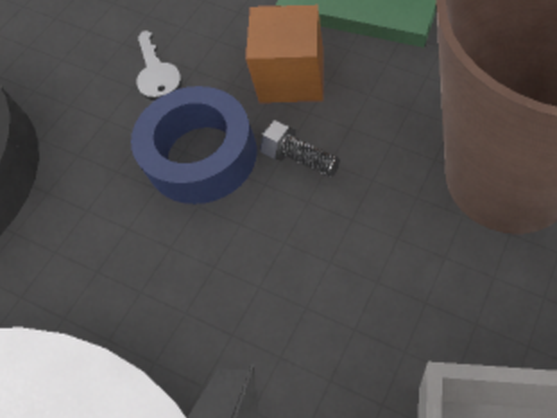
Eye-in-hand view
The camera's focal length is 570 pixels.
Please report the distance between the lens and pixel [464, 304]. [centimetres] Round it. -> Maybe 22 cm.
Depth to the bolt near [296, 151], please. [centimetres] Round it. -> 26 cm or so.
Checking: how far is the block near [285, 52] from my camera right now, in centimetres? Round it. -> Maybe 26 cm.
Can you tell how far pixel [396, 92] is from the camera, in centimetres? Round it. -> The camera is 28 cm from pixel [396, 92].
Estimate depth: the key near [156, 72]. [centimetres] Round it. -> I'd estimate 30 cm.
Which would the camera see as farther away: pixel [92, 291] or pixel [328, 417]? -> My answer is pixel [92, 291].
How far away from the viewer does pixel [307, 318] sit, in centimetres? Round it. -> Roughly 23 cm from the viewpoint.
